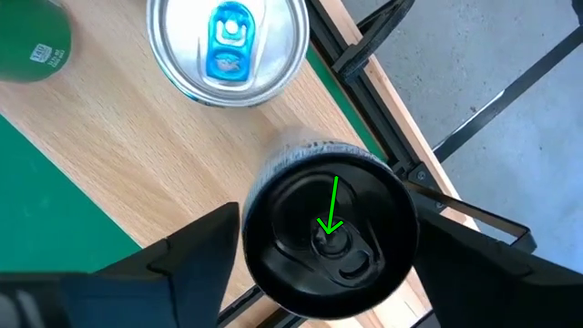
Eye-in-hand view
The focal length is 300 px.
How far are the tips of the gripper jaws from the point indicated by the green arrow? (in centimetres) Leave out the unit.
2.4
